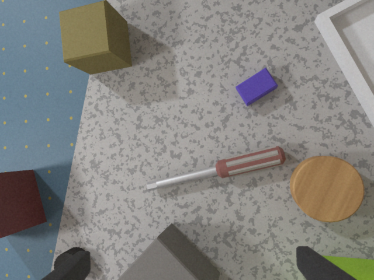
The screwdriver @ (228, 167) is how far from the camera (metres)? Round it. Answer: The depth is 0.24 m.
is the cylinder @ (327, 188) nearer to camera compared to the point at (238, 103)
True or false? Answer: true
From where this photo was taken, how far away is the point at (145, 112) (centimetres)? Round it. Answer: Looks like 27 cm.
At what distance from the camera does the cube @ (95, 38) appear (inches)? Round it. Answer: 9 in.
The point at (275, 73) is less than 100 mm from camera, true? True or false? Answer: false
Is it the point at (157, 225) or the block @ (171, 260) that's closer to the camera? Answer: The nearer one is the block @ (171, 260).
